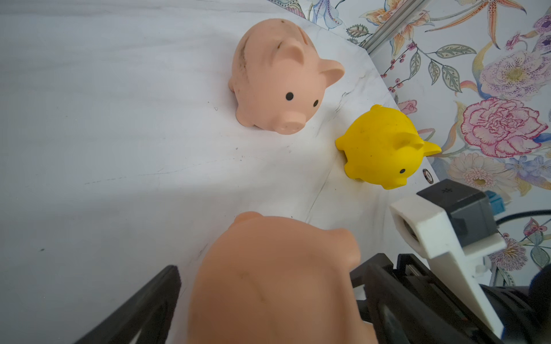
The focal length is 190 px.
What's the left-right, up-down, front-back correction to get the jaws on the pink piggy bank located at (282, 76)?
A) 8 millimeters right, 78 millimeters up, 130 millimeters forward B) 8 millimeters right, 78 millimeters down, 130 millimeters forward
A
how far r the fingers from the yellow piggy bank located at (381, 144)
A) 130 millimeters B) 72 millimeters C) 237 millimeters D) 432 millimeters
C
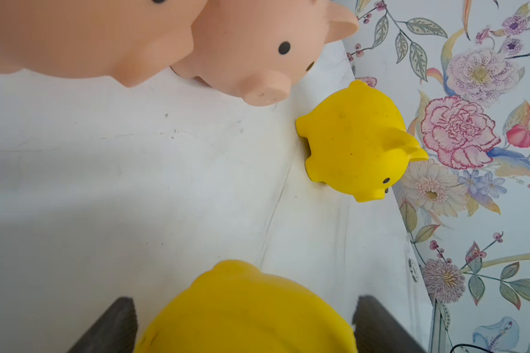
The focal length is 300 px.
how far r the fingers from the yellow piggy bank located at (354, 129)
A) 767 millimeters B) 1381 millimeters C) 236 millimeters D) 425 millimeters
C
